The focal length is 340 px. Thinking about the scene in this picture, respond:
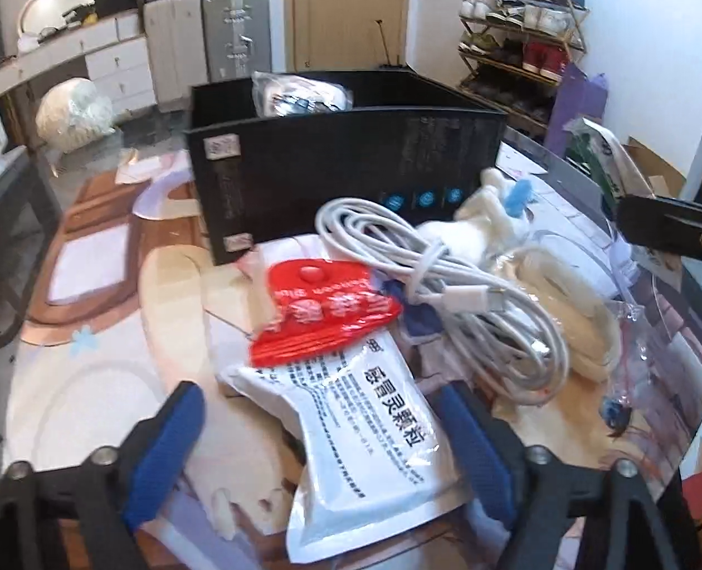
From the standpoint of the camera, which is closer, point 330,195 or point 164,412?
point 164,412

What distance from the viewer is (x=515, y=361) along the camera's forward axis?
0.381 feet

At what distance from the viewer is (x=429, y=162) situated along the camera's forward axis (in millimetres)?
176

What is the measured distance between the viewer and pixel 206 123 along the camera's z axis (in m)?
0.208

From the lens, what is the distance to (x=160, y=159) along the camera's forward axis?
270 millimetres

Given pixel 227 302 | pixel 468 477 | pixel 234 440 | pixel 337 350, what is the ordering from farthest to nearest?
pixel 227 302
pixel 337 350
pixel 234 440
pixel 468 477

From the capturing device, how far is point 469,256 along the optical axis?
160 mm

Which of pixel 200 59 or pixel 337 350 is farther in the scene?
pixel 200 59

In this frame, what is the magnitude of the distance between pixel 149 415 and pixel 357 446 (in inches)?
3.17

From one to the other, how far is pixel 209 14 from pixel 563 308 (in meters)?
1.925

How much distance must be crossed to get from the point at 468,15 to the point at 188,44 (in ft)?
4.728

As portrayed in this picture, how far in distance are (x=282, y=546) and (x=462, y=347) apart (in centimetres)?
10.3

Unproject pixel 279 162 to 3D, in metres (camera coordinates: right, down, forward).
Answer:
(-0.031, -0.055, 0.144)

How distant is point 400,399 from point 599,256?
200 millimetres

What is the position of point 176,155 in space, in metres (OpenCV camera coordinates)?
(-0.162, -0.124, 0.276)

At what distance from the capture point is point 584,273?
0.620ft

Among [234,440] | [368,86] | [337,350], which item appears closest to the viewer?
[234,440]

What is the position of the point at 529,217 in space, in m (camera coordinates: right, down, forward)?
(0.135, -0.051, 0.230)

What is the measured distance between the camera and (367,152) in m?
0.158

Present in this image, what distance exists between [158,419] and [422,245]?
12.8 cm

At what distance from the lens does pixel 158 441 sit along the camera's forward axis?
72 millimetres

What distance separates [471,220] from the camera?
17.8 centimetres
